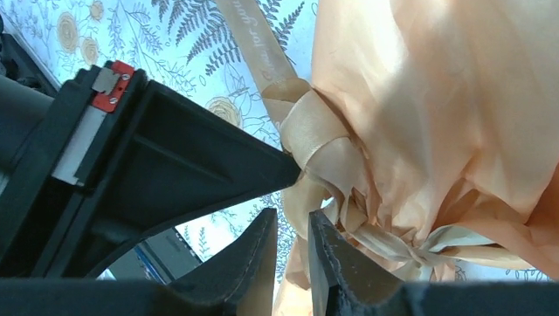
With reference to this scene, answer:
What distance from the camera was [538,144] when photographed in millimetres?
106

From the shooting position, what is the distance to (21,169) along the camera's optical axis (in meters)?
0.133

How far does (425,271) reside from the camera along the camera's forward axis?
0.550 feet

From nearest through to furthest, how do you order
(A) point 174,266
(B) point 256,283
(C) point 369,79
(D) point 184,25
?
(B) point 256,283
(C) point 369,79
(D) point 184,25
(A) point 174,266

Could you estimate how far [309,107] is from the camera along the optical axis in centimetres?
16.6

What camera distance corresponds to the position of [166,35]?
0.305 meters

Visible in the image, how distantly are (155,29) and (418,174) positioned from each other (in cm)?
25.1

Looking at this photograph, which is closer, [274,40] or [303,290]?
[303,290]

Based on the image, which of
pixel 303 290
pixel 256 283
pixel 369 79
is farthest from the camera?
pixel 303 290

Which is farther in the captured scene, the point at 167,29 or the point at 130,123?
the point at 167,29

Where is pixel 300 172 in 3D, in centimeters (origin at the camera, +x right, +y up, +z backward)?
(1.0, -0.7, -18.0)

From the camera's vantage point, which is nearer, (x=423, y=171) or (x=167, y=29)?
(x=423, y=171)

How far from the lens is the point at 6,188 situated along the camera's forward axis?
13.1 cm

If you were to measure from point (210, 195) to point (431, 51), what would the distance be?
10.8cm

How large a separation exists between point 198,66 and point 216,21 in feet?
0.120

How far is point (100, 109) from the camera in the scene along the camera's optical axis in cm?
14.3

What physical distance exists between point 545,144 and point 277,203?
188 mm

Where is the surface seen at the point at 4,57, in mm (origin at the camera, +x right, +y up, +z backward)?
(-314, 115, -444)

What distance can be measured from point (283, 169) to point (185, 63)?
160 mm

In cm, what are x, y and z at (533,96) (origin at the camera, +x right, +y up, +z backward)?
(6.7, 1.6, -9.6)

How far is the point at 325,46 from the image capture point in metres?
0.150

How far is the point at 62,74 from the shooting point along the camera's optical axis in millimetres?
400

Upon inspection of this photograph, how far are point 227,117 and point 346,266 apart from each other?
0.212m
